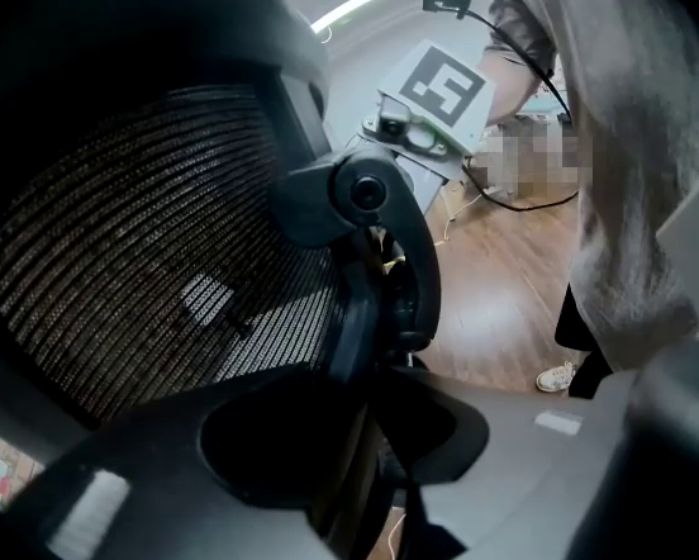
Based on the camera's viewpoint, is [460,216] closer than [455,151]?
No

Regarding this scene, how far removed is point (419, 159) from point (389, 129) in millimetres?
41

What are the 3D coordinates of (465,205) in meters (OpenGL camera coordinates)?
(1.226, 0.766, -1.760)

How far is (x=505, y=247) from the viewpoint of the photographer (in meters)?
1.148

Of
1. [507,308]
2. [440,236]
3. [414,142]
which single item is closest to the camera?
[414,142]

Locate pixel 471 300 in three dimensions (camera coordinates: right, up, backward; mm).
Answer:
(760, -136, -1082)

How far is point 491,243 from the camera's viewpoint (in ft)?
4.100

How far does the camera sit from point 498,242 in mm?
1219

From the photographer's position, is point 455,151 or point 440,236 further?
point 440,236

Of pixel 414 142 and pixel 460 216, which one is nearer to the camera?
pixel 414 142

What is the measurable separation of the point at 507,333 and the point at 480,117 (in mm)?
1085

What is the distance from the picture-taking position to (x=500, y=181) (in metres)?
1.535

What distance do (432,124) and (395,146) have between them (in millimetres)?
40

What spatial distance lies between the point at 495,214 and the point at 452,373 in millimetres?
1392

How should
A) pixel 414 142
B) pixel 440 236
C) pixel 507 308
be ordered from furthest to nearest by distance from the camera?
pixel 440 236, pixel 507 308, pixel 414 142

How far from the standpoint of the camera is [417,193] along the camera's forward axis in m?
0.173

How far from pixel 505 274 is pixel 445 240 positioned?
26.26 inches

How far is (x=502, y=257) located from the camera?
112.1 centimetres

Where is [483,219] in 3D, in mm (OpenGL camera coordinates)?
(1197, 523, -1468)

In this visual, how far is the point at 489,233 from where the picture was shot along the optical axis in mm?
1323

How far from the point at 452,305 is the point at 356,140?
4.001 ft

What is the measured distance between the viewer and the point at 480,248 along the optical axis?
1.292 metres

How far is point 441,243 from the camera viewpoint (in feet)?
5.244
